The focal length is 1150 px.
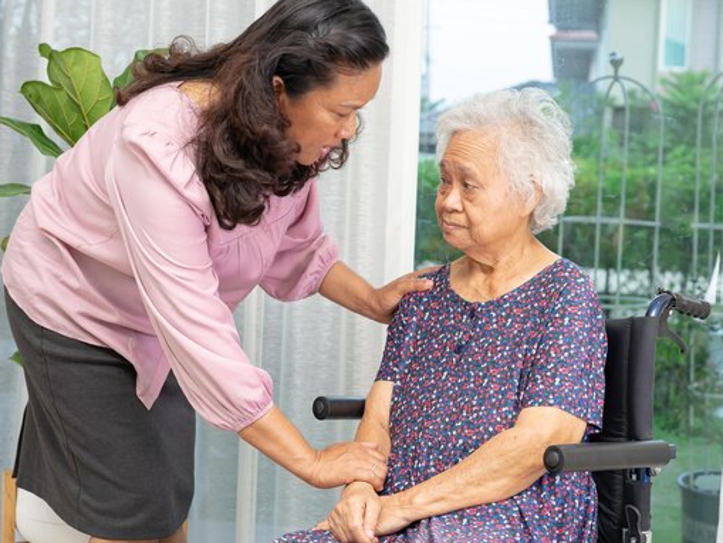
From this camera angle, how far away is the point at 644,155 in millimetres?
3127

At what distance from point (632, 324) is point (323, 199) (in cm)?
109

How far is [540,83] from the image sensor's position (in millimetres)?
3142

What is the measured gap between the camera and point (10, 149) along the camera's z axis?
3073 millimetres

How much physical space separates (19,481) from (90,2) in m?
1.36

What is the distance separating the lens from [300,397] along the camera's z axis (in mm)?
3015

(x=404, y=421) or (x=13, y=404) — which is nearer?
(x=404, y=421)

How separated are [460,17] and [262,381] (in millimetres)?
1618

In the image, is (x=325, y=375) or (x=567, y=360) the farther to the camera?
(x=325, y=375)

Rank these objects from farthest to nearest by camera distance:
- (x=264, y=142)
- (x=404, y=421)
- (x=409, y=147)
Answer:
(x=409, y=147), (x=404, y=421), (x=264, y=142)

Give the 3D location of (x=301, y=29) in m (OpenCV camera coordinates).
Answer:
(-0.09, -0.37, 1.76)

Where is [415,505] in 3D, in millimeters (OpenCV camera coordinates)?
(93, 401, 1978)

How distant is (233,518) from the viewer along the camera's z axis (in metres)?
3.13

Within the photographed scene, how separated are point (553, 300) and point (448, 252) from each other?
1133 millimetres

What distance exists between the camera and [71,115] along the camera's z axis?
2560 mm

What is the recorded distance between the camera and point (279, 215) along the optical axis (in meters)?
2.14

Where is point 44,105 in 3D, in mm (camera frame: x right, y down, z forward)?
(-696, -364, 2547)

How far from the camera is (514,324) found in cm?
209

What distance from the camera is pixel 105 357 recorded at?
204 cm

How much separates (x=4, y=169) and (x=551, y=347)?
1715mm

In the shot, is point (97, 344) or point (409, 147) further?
point (409, 147)

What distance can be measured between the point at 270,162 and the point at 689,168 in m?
1.65

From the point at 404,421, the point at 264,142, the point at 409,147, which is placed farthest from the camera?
the point at 409,147
